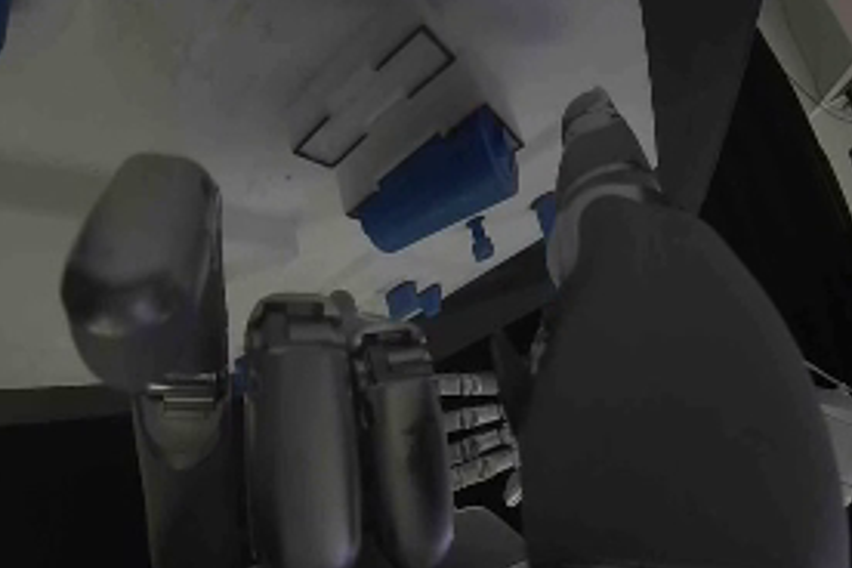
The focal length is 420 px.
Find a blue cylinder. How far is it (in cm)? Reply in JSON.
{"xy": [470, 168], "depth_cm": 13.6}
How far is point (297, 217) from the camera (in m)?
0.18
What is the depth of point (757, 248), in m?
1.10
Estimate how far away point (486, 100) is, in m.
0.13
